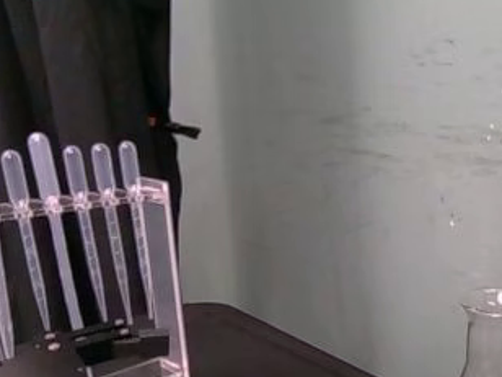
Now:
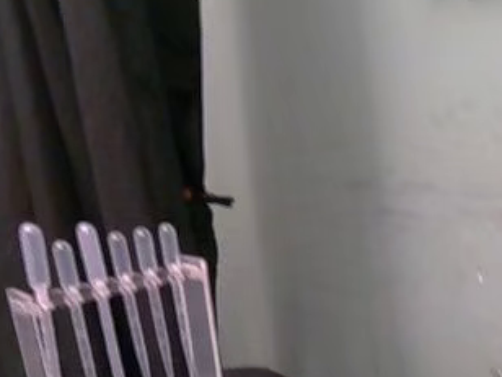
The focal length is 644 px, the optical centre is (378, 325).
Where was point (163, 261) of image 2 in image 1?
[122, 181]
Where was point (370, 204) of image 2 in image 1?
[343, 143]
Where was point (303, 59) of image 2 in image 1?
out of view
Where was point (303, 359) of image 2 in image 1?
[266, 301]
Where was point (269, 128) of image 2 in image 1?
[241, 56]
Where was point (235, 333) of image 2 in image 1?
[197, 272]
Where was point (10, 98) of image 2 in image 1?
out of view
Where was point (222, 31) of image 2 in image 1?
out of view
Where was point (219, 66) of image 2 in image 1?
out of view
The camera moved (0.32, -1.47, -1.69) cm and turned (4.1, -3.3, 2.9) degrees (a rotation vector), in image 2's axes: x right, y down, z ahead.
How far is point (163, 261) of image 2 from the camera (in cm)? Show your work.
Match in image 1: (122, 181)
Lens distortion: small
Without the rotation = (122, 181) rotated by (-4.1, 3.3, -2.9) degrees = (161, 243)
Parallax in y = 243 - 261 = -18 px
Pixels from centre = 243 - 325 = -82 px
Depth = (focal length * move down - pixels from centre * move ahead) / parallax = (644 * (-1.47) - (-82) * (-1.69)) / (-18) = (-946.68 - 138.58) / (-18) = -1085.26 / (-18) = 60.3 cm
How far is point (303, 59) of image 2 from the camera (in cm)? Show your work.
Match in image 1: out of view, so can't triangulate
Estimated depth: about 104.7 cm
